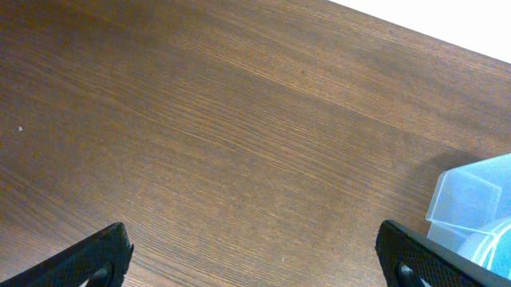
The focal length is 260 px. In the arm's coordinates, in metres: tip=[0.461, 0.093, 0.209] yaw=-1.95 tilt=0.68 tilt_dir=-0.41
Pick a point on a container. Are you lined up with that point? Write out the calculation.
Container: at (469, 212)
Going straight down, the gripper lands at: (250, 214)
Error right in the picture ~ 0.260 m
Error up in the picture ~ 0.004 m
Picture right, in the arm's axes = (cos(yaw), sin(yaw)) = (cos(-1.95), sin(-1.95)) = (-0.370, -0.929)
Picture up, in the arm's axes = (-sin(yaw), cos(yaw)) = (0.929, -0.370)
Move = error right * picture right + error up * picture up = 0.260 * (-0.370, -0.929) + 0.004 * (0.929, -0.370) = (-0.092, -0.243) m
New position = tip + move = (0.461, 0.093) + (-0.092, -0.243) = (0.369, -0.150) m
Length of the move = sqrt((-0.092)**2 + (-0.243)**2) = 0.260 m
Lined up (within 0.02 m)? 0.260 >= 0.02, so no
